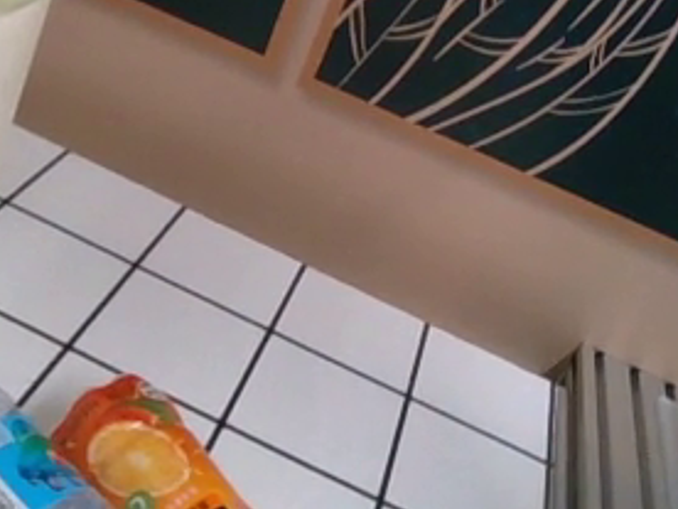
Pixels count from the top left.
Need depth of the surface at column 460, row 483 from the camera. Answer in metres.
0.603 m
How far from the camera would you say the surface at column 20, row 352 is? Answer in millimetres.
544 mm
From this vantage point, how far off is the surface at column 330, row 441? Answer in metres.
0.586 m
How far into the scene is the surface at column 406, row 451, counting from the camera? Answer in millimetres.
607 mm
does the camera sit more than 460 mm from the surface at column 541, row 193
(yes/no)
yes
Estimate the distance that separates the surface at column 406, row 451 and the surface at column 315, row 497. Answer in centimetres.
8.3 cm
